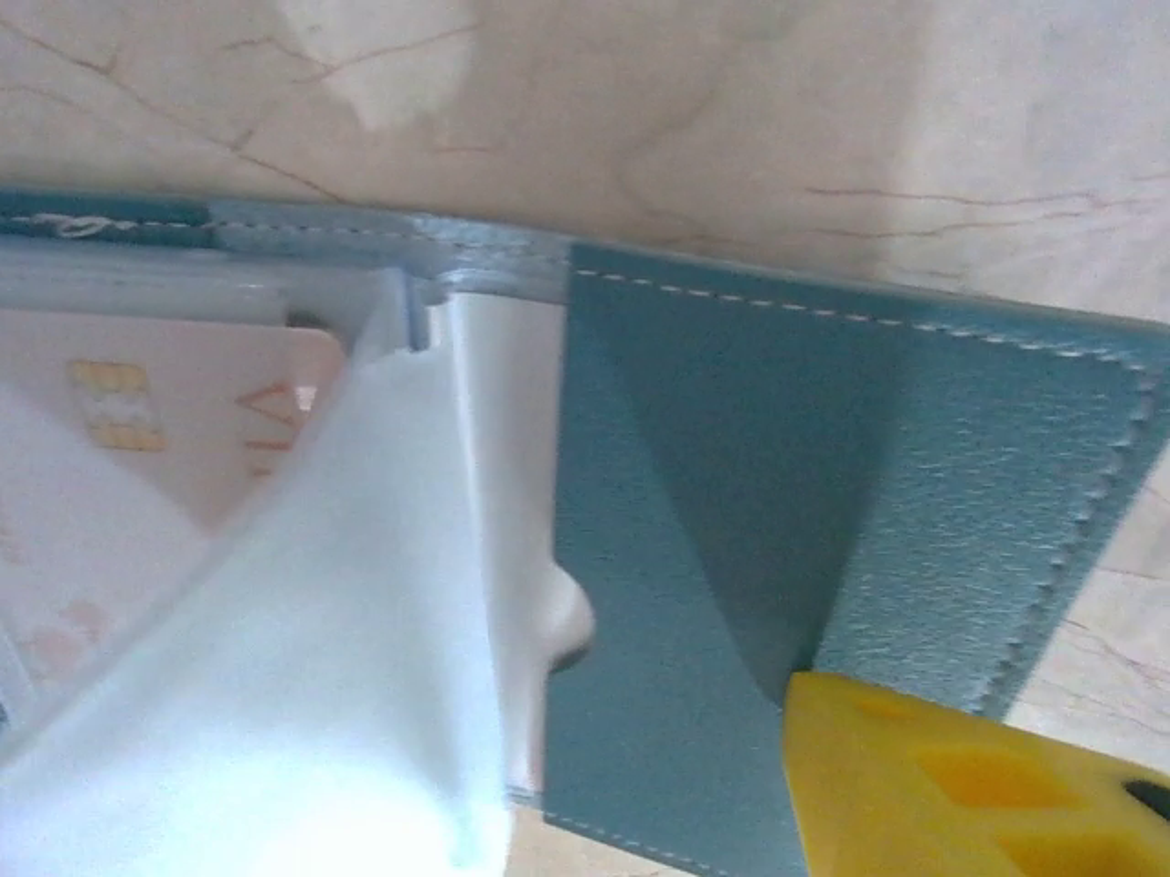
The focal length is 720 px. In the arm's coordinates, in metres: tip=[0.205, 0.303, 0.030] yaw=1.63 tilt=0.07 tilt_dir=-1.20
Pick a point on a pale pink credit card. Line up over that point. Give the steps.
Pale pink credit card: pixel (110, 494)
Where the gripper would land: (593, 638)
Gap right in the picture ≈ -0.064 m
Gap up in the picture ≈ 0.025 m
Picture right, in the arm's axes = (cos(yaw), sin(yaw)) = (cos(1.63), sin(1.63)) = (-0.059, 0.998)
Picture up, in the arm's axes = (-sin(yaw), cos(yaw)) = (-0.998, -0.059)
Move = gap right · picture right + gap up · picture up = -0.064 · (-0.059, 0.998) + 0.025 · (-0.998, -0.059) = (-0.021, -0.065) m
Target = tip + move = (0.205, 0.303) + (-0.021, -0.065) = (0.184, 0.238) m
Length of the move = √((-0.021)² + (-0.065)²) = 0.068 m
Lined up already (within 0.02 m)? 0.068 ≥ 0.02, so no
